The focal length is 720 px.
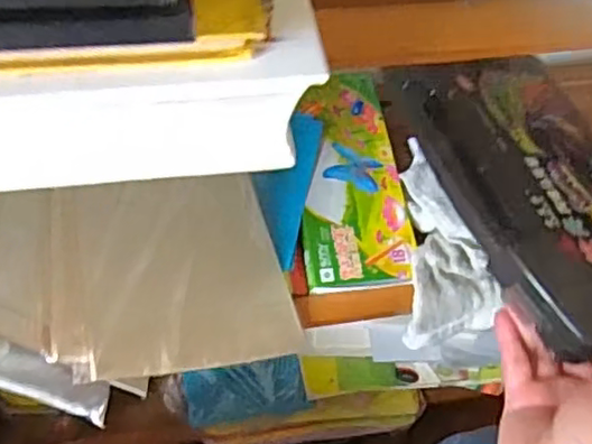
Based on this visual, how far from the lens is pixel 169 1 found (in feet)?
0.602

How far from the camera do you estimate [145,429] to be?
81.5 centimetres

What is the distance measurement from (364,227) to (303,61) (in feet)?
1.226

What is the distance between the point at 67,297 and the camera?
0.440 m

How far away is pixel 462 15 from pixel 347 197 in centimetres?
30.1

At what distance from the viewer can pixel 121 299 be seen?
0.469 metres

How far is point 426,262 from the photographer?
570 mm

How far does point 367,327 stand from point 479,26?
538 mm

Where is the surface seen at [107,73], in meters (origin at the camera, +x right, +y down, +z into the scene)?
(-0.056, -0.044, 0.212)

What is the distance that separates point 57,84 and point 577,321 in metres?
0.312

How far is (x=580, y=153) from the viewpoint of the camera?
20.65 inches

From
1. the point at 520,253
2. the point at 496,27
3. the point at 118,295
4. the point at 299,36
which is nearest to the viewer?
the point at 299,36

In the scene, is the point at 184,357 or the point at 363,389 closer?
the point at 184,357

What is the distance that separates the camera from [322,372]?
0.812m

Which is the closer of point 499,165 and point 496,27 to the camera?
point 496,27

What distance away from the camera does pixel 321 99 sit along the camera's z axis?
65.0 centimetres

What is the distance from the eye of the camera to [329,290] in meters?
0.567

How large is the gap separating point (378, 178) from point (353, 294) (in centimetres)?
10.7

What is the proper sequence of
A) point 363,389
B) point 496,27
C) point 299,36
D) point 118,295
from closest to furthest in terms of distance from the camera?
1. point 299,36
2. point 496,27
3. point 118,295
4. point 363,389

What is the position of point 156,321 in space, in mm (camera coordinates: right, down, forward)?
(-94, 67, 482)

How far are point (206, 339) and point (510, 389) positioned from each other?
8.07 inches

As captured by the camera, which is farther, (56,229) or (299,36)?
(56,229)

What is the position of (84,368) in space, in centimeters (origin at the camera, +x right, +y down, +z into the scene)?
(-13.0, 9.0, 43.7)
